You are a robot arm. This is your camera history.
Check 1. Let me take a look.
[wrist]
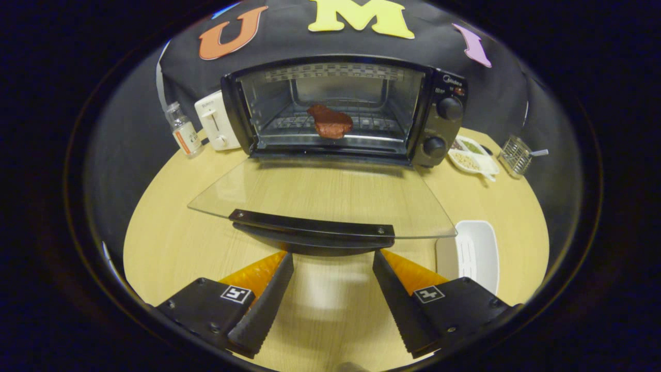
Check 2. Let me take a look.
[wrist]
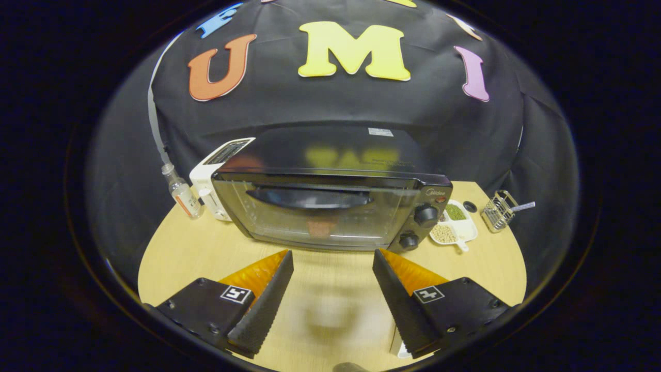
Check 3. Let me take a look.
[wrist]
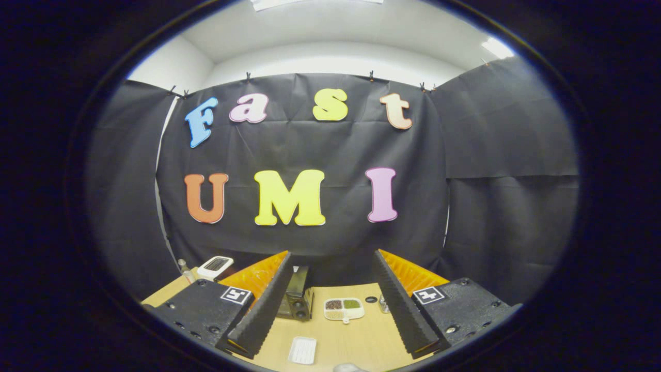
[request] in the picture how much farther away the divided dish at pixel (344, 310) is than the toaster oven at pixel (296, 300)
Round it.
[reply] 11 cm
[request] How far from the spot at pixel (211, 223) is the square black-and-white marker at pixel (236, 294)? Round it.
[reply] 89 cm
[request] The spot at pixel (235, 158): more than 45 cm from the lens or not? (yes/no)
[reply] yes
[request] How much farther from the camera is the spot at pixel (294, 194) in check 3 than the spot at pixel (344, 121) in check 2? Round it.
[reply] 31 cm
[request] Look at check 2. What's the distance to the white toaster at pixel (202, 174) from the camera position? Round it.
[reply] 26 cm
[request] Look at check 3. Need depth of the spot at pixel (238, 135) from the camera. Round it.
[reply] 75 cm
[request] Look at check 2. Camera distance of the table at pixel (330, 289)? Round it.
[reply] 23 cm
